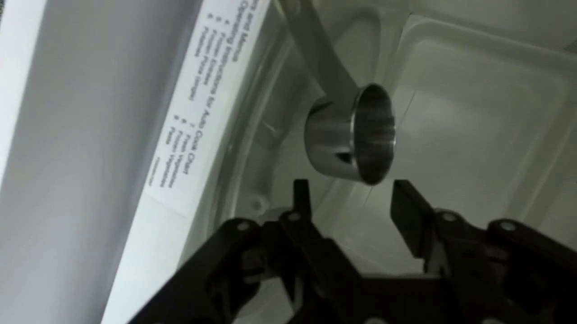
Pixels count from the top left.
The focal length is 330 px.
Depth of the surface at (414, 87) minus depth of the surface at (214, 225)?
[1] 22.0 cm
[2] 4.9 cm
[3] 2.3 cm
[4] 10.4 cm
1

In this picture, how far from the camera is the surface at (277, 42)?
[1] 7.6 cm
[2] 14.3 cm
2

What's the range from the camera to the surface at (277, 73)?
[1] 31.6 cm
[2] 15.4 cm
2

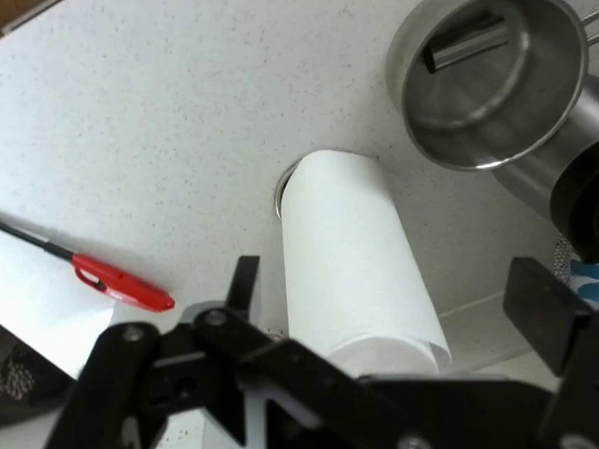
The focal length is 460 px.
In this picture, how far from the camera is the surface at (570, 151)?
[1] 156.5 cm
[2] 44.5 cm
[3] 83.4 cm
[4] 23.7 cm
2

What's the range from the camera to the red lighter located at (122, 283)?
[1] 62.3 cm
[2] 89.6 cm
1

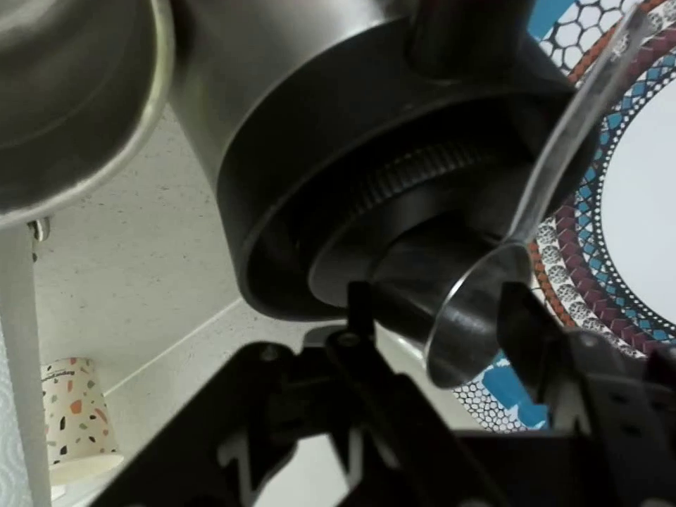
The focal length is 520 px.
In this picture, how far from the camera is the surface at (584, 240)?
[1] 48.0 cm
[2] 73.9 cm
[3] 31.1 cm
[4] 113.7 cm
3

What's the range from the camera to the small silver cup located at (474, 341)?
[1] 30.1 cm
[2] 55.2 cm
[3] 16.4 cm
[4] 101.3 cm
3

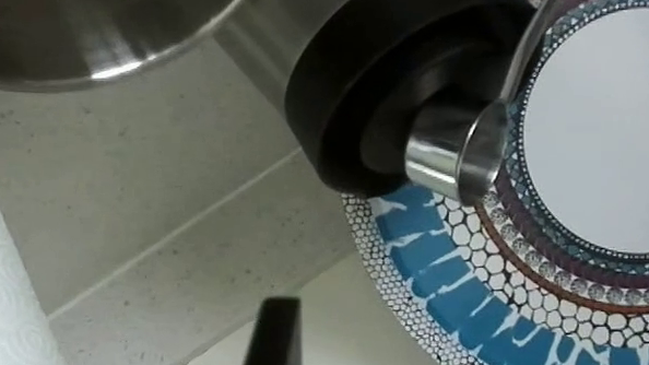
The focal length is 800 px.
In this picture, how far from the camera is the surface at (475, 81)?
[1] 57.3 cm
[2] 37.4 cm
2

What's the range from the camera to the surface at (352, 303)?
[1] 17.7 cm
[2] 34.0 cm
[3] 65.5 cm
[4] 9.2 cm
3

